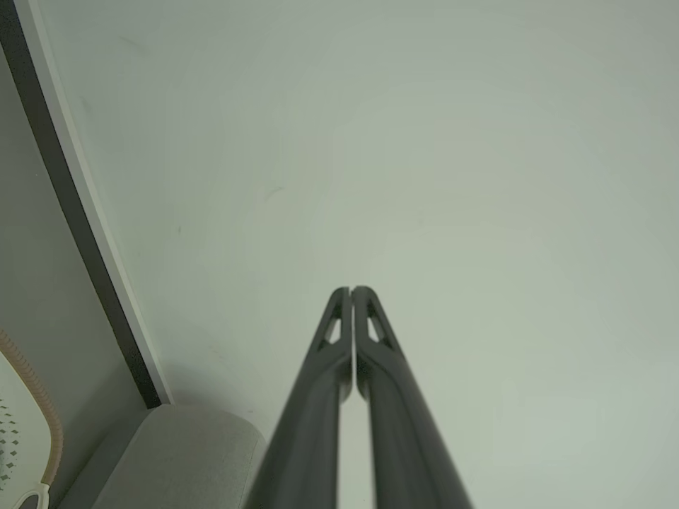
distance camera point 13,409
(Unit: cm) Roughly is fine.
39 cm
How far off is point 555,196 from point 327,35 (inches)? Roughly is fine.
17 in
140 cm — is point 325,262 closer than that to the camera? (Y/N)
Y
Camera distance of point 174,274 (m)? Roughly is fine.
0.66 m
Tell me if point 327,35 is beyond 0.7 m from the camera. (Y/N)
N
